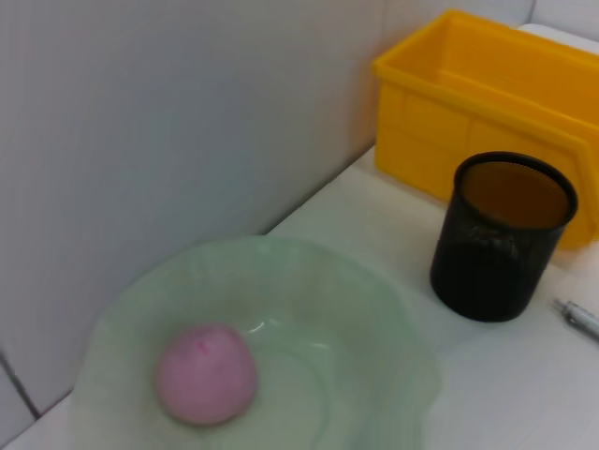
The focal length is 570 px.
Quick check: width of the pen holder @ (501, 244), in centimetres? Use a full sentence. Measured across, the pen holder @ (501, 244) comes to 7.7 centimetres.
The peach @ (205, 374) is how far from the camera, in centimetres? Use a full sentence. Along the camera's viewing axis, the peach @ (205, 374) is 35.2 centimetres out.
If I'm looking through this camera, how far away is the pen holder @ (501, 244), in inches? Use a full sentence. Measured from the camera, the pen holder @ (501, 244) is 15.2 inches away.
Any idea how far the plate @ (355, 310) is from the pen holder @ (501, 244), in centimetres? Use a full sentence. The real-world distance between the plate @ (355, 310) and the pen holder @ (501, 244) is approximately 10.8 centimetres.
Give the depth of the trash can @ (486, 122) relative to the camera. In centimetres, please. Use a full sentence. The distance from the camera to the trash can @ (486, 122) is 45.5 centimetres.
